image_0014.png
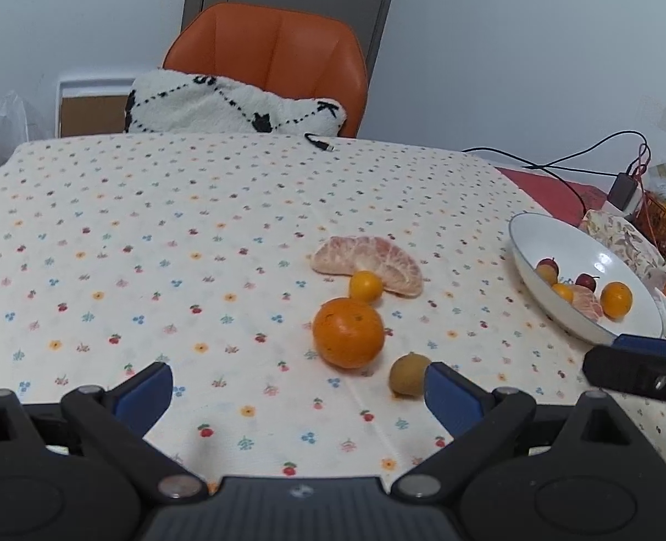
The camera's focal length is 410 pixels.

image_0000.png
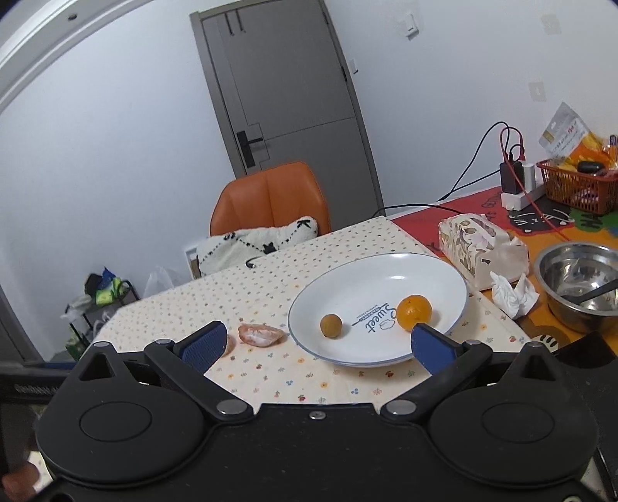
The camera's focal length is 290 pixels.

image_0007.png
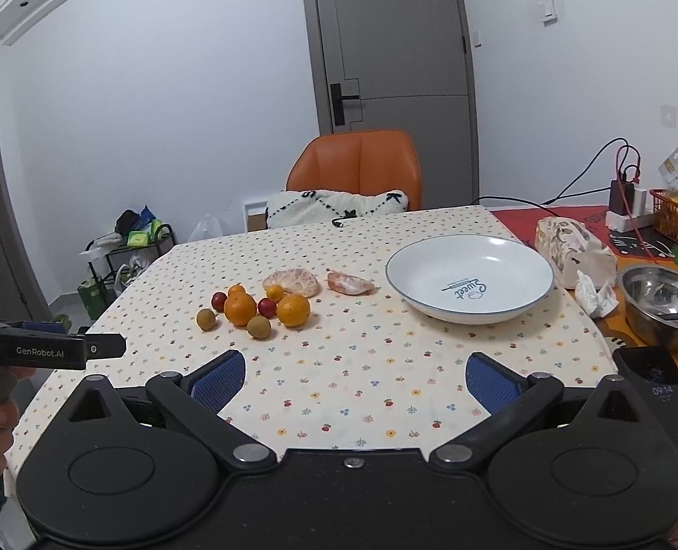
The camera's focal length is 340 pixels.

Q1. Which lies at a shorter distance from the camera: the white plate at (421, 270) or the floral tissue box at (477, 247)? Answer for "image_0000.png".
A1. floral tissue box

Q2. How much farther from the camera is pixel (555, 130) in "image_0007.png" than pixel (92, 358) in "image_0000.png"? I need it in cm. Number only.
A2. 92.6

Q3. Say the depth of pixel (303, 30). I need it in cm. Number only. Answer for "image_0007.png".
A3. 151.0

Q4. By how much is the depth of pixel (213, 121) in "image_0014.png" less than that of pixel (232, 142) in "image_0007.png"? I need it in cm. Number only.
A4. 100.7

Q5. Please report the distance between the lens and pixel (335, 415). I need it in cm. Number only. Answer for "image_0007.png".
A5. 27.4

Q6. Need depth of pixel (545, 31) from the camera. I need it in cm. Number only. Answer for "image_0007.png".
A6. 83.8

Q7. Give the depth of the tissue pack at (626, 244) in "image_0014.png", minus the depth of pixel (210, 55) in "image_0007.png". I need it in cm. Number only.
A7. -111.9

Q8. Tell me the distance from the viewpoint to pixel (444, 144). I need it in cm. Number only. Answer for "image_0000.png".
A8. 103.0

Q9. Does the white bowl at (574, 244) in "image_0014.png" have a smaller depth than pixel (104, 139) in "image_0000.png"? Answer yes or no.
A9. Yes.

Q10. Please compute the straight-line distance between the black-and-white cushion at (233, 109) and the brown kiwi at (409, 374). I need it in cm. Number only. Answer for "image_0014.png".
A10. 73.0

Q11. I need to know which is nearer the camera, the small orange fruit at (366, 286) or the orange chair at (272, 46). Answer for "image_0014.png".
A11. small orange fruit

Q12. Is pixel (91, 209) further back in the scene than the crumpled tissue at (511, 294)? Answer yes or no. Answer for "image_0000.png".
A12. Yes.

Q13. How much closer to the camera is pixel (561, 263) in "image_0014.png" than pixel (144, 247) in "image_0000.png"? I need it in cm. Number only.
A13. 129.3

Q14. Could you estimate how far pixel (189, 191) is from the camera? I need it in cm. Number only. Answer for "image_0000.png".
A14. 167.4

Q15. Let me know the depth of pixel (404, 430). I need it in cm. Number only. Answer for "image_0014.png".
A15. 21.7

